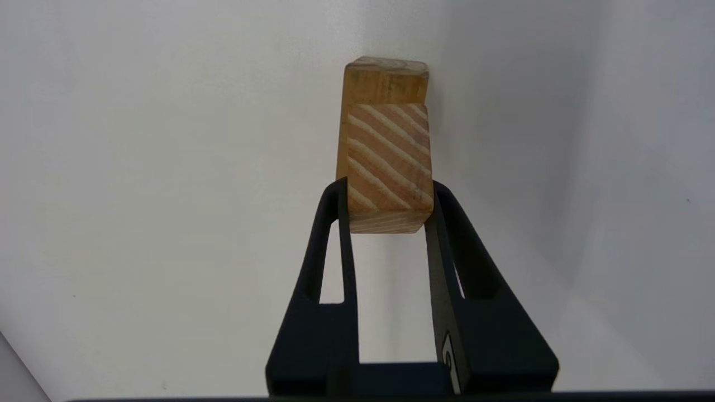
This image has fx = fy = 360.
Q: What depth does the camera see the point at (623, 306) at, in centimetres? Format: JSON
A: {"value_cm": 19.7}
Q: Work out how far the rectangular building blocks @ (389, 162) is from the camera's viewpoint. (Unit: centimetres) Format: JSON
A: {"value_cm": 11.0}
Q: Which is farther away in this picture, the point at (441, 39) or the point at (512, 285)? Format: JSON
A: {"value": "point at (512, 285)"}
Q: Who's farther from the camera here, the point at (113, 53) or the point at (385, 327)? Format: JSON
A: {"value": "point at (385, 327)"}
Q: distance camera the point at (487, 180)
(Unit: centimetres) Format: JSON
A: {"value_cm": 17.8}
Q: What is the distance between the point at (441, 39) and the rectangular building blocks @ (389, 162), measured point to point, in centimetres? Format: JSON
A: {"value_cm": 7.6}
